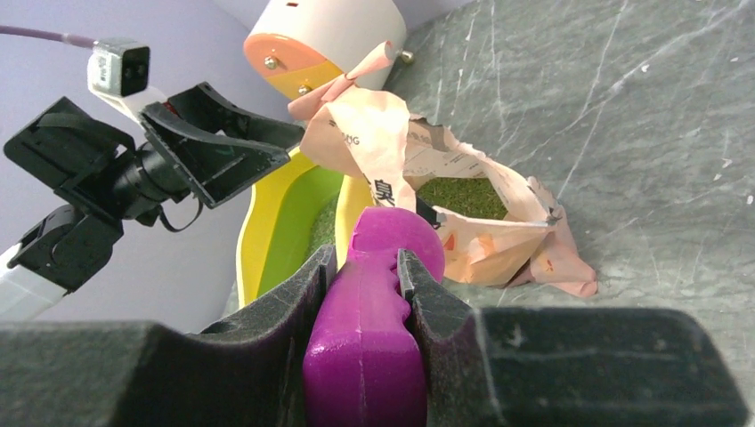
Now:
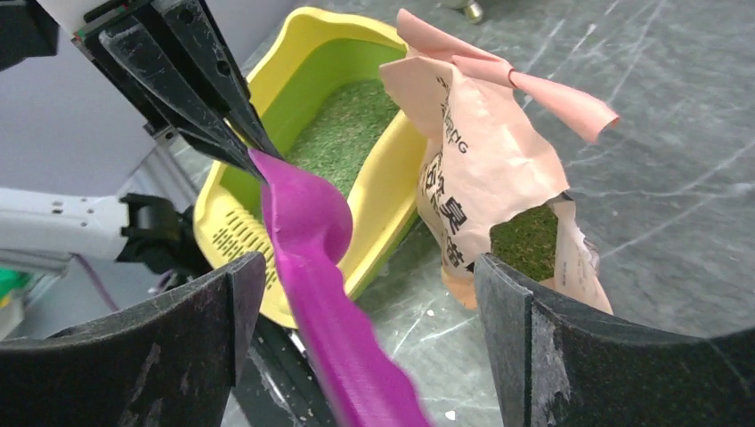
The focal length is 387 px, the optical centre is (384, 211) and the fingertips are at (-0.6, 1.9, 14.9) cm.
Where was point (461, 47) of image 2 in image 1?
[321, 90]
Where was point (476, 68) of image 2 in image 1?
[333, 91]
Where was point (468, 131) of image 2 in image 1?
[353, 128]
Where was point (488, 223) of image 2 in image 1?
[399, 174]
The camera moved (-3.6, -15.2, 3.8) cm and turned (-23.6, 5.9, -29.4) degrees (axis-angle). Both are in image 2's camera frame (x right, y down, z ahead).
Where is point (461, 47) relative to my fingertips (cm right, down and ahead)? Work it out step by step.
In image 1: (321, 90)
Lens distortion: small
Without the rotation = (321, 90) rotated by (23.6, -5.9, 29.4) degrees = (394, -156)
Parallax in y = -156 − 47 = -203 px
Pixels from centre = -156 − 211 = -367 px
Depth = (focal length × move down − pixels from centre × move ahead) ÷ parallax = (387 × (-15.2) − (-367) × 3.8) ÷ (-203) = (-5882.4 − (-1394.6)) ÷ (-203) = -4487.8 ÷ (-203) = 22.1 cm
Right of the camera = (x − centre x) × depth ÷ focal length = (461 − 384) × 22.1 ÷ 387 = 4.4 cm
Down from the camera = (y − centre y) × depth ÷ focal length = (47 − 211) × 22.1 ÷ 387 = -9.4 cm
Offset = (right, down, depth) − fingertips = (4.4, -9.4, 22.1) − (-0.6, 1.9, 14.9) = (5.0, -11.3, 7.2) cm
Between the fingers? no
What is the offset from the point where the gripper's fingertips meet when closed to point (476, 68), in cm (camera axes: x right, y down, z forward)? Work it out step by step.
In image 1: (333, 91)
Lens distortion: small
Without the rotation = (333, 91) rotated by (23.6, -5.9, 29.4) degrees = (407, -144)
Parallax in y = -144 − 68 = -212 px
Pixels from centre = -144 − 211 = -355 px
Depth = (focal length × move down − pixels from centre × move ahead) ÷ parallax = (387 × (-15.2) − (-355) × 3.8) ÷ (-212) = (-5882.4 − (-1349)) ÷ (-212) = -4533.4 ÷ (-212) = 21.4 cm
Right of the camera = (x − centre x) × depth ÷ focal length = (476 − 384) × 21.4 ÷ 387 = 5.1 cm
Down from the camera = (y − centre y) × depth ÷ focal length = (68 − 211) × 21.4 ÷ 387 = -7.9 cm
Offset = (right, down, depth) − fingertips = (5.1, -7.9, 21.4) − (-0.6, 1.9, 14.9) = (5.7, -9.8, 6.5) cm
Between the fingers? no
